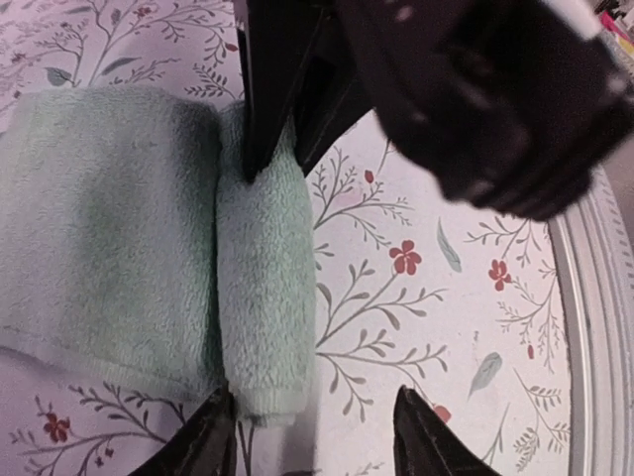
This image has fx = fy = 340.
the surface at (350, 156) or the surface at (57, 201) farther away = surface at (350, 156)
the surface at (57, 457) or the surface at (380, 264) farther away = surface at (380, 264)
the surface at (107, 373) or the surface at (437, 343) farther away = surface at (437, 343)
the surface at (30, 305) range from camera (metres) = 0.102
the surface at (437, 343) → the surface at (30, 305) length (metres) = 0.181
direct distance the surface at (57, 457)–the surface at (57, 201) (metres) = 0.110
